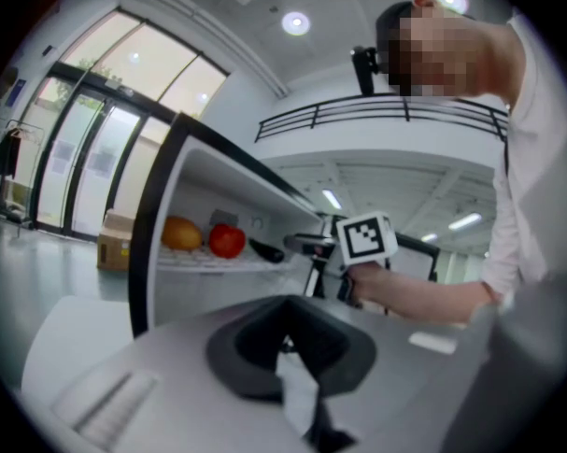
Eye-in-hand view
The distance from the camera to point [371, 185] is 2566 millimeters.
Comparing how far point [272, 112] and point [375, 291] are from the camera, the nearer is point [375, 291].
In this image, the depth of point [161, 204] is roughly 116 millimeters.
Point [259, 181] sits 204 millimeters from the camera.
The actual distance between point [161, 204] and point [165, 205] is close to 5 millimeters.
